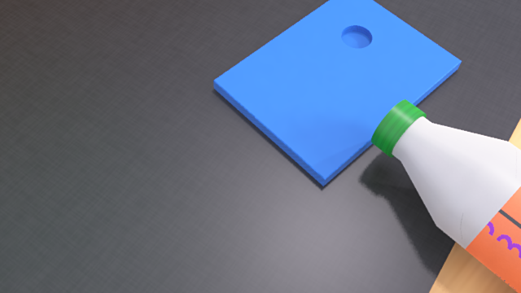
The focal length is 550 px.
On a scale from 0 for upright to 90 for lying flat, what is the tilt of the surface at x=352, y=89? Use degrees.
90

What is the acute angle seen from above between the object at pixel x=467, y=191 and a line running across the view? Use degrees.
46

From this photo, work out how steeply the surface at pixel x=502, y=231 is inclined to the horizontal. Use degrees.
53

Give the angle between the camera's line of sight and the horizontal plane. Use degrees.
58

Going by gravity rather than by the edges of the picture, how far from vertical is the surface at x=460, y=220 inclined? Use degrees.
17

